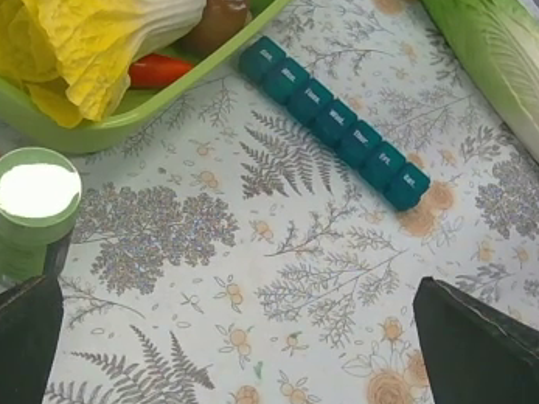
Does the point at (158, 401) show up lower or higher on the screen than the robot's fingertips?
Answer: Lower.
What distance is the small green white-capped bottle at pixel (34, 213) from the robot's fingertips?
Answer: 20.1 centimeters.
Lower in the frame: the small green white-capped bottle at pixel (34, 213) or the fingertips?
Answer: The fingertips.
